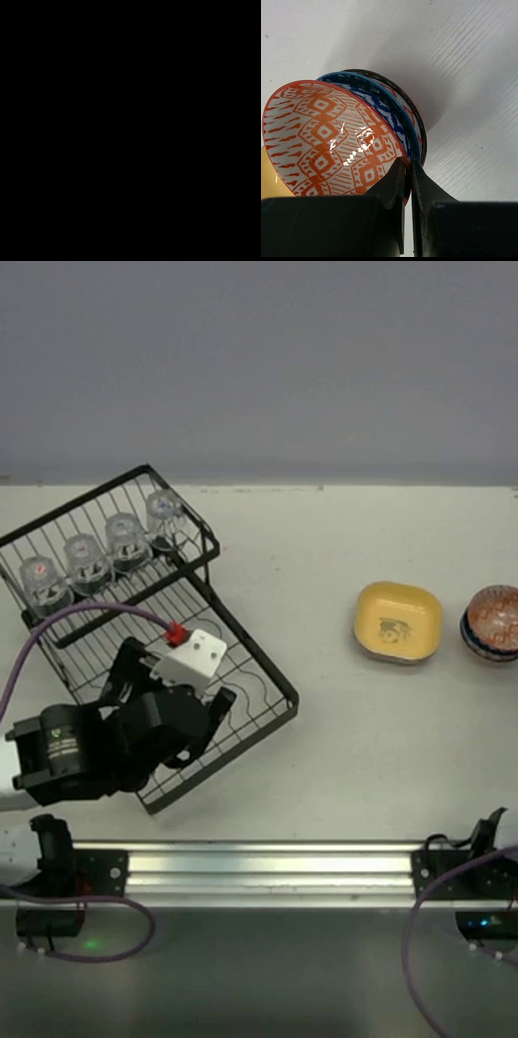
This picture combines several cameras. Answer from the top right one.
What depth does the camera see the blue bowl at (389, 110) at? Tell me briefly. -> 0.137 m.
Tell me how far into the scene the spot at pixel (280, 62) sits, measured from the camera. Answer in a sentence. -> It's about 0.277 m away.
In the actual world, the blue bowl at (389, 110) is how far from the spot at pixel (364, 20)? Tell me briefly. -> 0.124 m
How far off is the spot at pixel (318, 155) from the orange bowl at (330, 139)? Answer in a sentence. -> It's about 0.017 m.
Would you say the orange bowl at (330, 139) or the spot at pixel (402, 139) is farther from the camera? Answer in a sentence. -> It would be the orange bowl at (330, 139).
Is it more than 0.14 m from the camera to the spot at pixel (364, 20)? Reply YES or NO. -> YES.
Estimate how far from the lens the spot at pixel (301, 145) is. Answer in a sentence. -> The spot at pixel (301, 145) sits about 0.181 m away.
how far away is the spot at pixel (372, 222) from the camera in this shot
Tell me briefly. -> 0.037 m, roughly.
